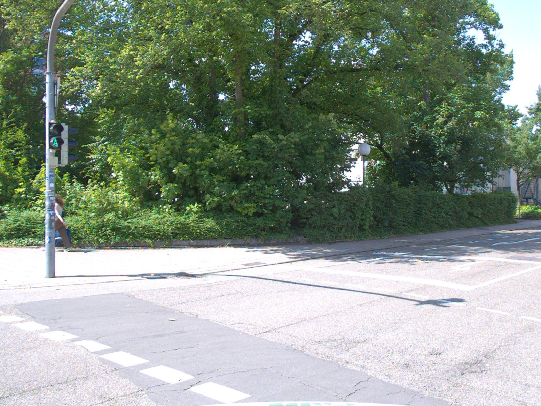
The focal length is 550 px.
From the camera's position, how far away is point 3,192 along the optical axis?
17.8 m

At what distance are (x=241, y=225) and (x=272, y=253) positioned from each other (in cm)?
253

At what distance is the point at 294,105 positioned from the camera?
2172cm

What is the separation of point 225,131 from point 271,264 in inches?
389

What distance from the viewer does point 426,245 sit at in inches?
776

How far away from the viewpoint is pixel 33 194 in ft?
60.6

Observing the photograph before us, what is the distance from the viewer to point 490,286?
9798 mm

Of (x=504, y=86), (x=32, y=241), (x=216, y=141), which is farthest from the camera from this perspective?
(x=504, y=86)

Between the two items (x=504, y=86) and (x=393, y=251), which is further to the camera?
(x=504, y=86)

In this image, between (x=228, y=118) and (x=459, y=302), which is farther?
(x=228, y=118)

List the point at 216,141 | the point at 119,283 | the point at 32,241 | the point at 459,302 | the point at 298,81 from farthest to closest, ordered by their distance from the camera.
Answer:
the point at 298,81 > the point at 216,141 > the point at 32,241 > the point at 119,283 > the point at 459,302

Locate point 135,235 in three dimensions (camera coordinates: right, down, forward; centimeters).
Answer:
(-428, 97, 1737)

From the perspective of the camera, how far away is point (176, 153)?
18700mm

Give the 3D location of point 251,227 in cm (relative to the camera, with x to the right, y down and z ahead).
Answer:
(-65, 80, 1870)

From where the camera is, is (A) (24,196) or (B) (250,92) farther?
(B) (250,92)

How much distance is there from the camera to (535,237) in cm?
2251

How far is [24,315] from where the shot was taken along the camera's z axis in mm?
7439

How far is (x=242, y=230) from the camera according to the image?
1863cm

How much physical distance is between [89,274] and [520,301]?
8.74 meters

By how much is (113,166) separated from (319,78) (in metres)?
8.80

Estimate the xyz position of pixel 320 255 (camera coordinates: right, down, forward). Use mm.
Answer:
(1479, 1496, 16231)

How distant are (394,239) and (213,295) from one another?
13.9 m

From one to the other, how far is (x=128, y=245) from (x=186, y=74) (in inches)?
267
